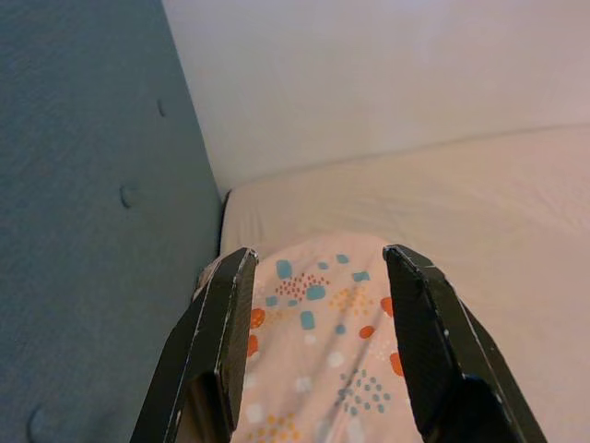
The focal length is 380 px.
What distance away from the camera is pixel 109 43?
0.369m

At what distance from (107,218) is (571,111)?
1.055 m

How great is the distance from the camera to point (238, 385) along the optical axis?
8.3 centimetres

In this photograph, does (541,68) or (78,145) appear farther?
(541,68)

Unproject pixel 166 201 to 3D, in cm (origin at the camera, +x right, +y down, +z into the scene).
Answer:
(-16.5, -2.4, 47.1)

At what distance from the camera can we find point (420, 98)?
2.746 ft

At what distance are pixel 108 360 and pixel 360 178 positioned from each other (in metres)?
0.668

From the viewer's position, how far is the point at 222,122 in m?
0.797

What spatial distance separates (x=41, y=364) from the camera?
0.212 metres

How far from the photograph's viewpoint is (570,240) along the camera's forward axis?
0.663 metres

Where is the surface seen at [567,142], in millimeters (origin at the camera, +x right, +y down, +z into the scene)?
(623, -181, 874)

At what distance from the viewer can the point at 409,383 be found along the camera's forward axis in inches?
3.43

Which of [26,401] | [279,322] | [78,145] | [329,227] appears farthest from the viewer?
[329,227]

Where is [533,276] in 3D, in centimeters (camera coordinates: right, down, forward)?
(38.0, 9.0, 61.1)

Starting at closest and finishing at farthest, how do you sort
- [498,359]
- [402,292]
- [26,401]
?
[498,359] → [402,292] → [26,401]

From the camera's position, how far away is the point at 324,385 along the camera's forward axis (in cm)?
38.3

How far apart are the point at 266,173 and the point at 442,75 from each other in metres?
0.442

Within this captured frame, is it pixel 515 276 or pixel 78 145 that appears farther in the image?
pixel 515 276

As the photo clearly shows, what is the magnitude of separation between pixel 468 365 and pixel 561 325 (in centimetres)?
60.0

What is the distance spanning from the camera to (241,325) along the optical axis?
0.088m

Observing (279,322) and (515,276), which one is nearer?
(279,322)

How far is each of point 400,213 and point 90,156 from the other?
0.600 m

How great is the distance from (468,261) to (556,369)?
0.205 metres
